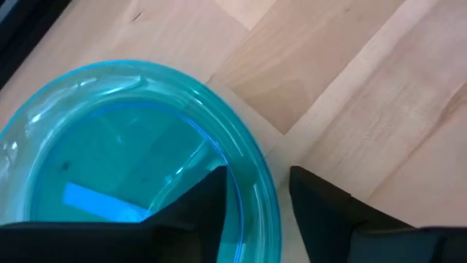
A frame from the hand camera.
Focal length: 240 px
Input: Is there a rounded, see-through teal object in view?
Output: Yes, there is.
Input: Operator question: is the cyan plate at (125,153) on the right of the gripper? Return a boolean.
Output: False
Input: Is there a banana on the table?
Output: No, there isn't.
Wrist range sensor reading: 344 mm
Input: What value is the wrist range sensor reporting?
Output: The wrist range sensor reads 344 mm.
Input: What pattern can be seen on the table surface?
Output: Wood grain in joined strips
